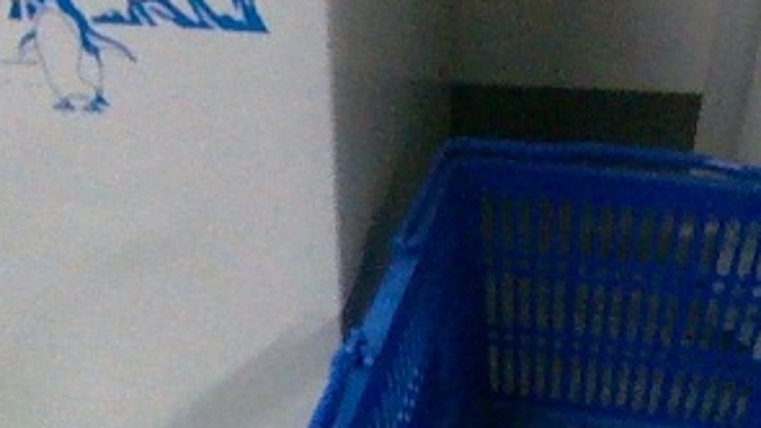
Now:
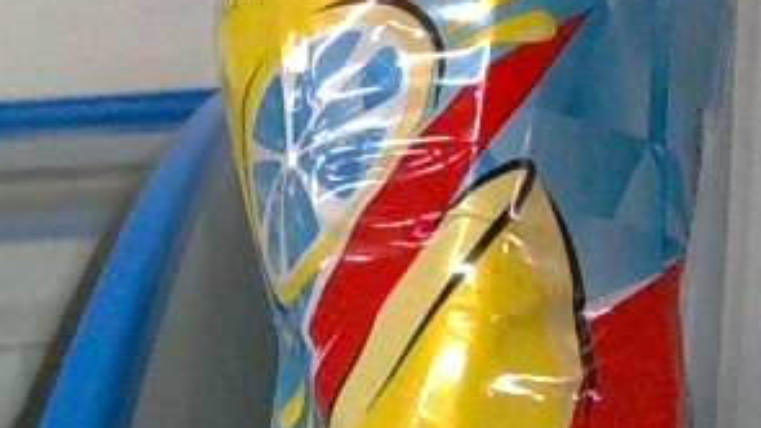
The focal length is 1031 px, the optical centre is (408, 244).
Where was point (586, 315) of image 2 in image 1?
moved
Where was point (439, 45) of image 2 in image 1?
moved
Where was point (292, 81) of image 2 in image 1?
moved
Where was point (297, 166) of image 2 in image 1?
moved
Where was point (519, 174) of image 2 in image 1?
moved
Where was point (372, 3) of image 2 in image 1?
moved
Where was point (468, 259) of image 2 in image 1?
moved
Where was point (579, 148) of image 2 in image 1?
moved
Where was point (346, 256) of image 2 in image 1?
moved
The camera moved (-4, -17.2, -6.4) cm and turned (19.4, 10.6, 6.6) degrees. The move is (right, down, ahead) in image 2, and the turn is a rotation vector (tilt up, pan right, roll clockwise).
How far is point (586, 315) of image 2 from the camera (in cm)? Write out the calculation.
Same point in image 1: it moved, so can't triangulate
Depth by eye: about 7.7 cm
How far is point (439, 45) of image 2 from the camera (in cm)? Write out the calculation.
Same point in image 1: it moved, so can't triangulate
Depth by eye: about 8.2 cm
